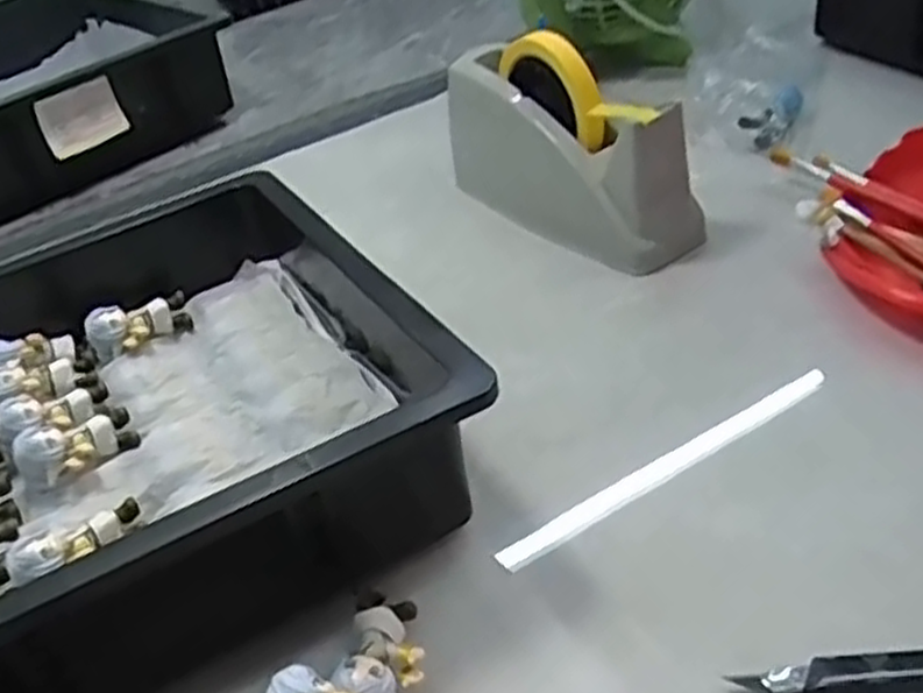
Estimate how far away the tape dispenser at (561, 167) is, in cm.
65.2
